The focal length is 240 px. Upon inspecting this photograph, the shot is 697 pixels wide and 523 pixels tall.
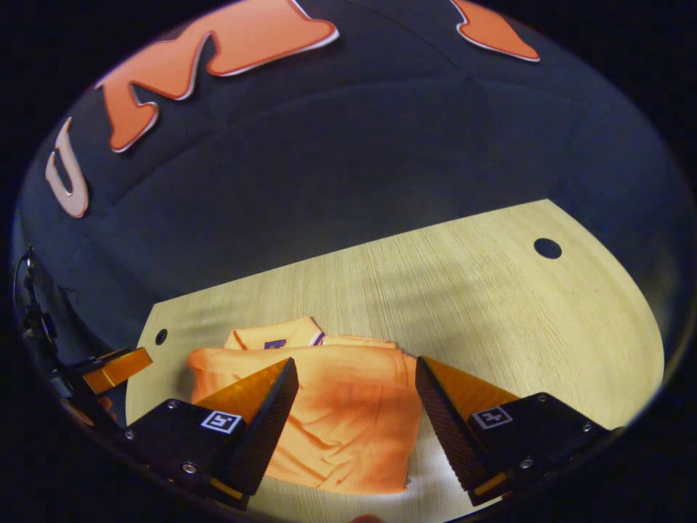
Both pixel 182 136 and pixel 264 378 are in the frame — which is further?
pixel 182 136

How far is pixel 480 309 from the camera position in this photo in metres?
0.26

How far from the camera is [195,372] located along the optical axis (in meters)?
0.28

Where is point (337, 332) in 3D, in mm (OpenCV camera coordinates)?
(-15, 109, 304)

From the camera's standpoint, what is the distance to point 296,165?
280 millimetres

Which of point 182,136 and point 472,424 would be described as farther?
point 182,136

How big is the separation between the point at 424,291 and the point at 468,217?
0.677 ft

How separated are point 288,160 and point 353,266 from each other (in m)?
0.22

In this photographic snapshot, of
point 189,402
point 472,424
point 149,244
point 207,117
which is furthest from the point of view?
point 149,244

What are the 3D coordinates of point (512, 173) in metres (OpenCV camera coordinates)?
(0.277, -0.172, 0.298)

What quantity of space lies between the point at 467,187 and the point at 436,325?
25.0 centimetres

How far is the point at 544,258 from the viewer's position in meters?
0.27

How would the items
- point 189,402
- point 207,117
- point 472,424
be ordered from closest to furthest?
point 472,424
point 207,117
point 189,402

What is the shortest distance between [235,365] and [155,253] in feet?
1.06

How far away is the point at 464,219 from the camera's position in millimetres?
394

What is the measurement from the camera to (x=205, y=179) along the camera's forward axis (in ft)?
0.88

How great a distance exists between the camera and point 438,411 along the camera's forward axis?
8.6 cm

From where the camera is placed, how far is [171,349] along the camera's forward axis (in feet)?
1.17

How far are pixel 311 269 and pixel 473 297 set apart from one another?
0.28 metres

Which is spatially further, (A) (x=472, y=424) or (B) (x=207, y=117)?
(B) (x=207, y=117)

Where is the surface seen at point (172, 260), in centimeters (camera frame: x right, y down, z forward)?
(-37.5, -0.6, 39.5)

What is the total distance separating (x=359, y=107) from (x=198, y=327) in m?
0.51

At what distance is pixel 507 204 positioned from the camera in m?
0.37
